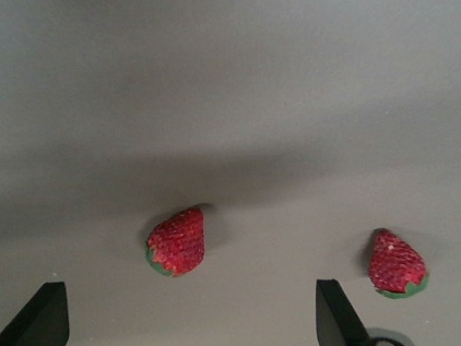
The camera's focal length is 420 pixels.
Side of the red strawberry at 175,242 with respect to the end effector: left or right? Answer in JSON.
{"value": "left"}

